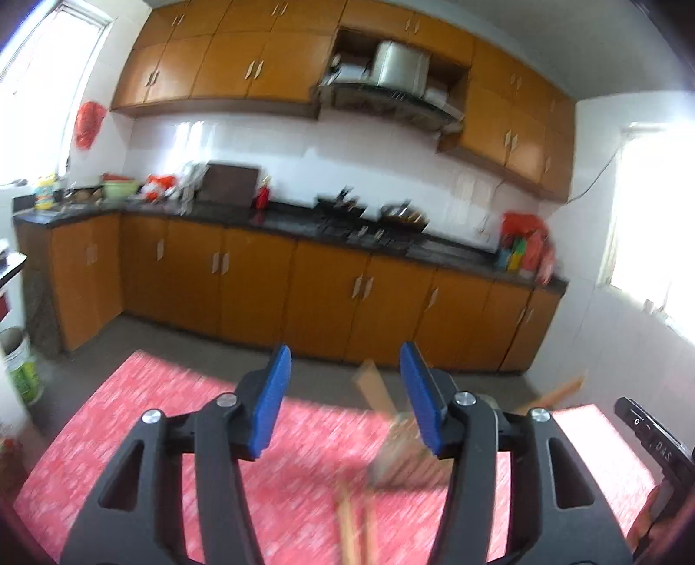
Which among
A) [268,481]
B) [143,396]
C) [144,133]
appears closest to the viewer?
[268,481]

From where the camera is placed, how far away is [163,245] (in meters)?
1.234

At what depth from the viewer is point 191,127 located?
1.531m

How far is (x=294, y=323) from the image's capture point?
56.86 inches

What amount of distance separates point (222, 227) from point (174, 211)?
0.362 m

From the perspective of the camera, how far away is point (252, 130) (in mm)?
1593

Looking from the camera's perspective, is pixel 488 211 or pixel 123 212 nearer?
pixel 123 212

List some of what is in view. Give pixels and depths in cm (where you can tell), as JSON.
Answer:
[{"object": "red patterned cloth", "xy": [105, 427]}, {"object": "dark countertop", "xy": [286, 221]}, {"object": "utensil holder", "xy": [400, 456], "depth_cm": 24.3}, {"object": "white bucket", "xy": [19, 365]}]

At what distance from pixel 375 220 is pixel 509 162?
3.451 feet

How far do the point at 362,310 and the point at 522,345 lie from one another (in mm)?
1285

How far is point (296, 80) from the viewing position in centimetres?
118.8

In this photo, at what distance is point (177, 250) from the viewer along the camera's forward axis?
4.103ft

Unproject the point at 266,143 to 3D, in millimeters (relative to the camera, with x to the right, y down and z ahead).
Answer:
(-564, -988, 1632)

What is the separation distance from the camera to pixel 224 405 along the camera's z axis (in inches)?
2.93

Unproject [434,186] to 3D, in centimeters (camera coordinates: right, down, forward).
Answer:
(64.5, -71.8, 180.8)

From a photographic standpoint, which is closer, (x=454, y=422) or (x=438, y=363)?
(x=454, y=422)

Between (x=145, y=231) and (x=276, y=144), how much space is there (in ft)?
3.431

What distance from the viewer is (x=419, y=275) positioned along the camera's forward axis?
55.33 inches
